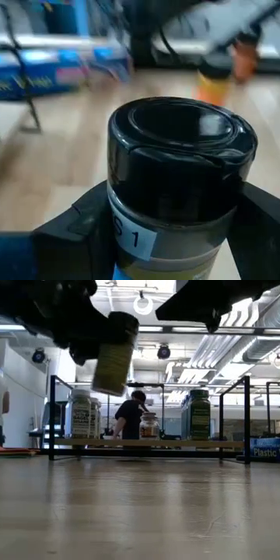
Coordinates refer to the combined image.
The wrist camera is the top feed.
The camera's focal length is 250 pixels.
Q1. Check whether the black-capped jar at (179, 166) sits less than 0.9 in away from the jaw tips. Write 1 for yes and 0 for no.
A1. 0

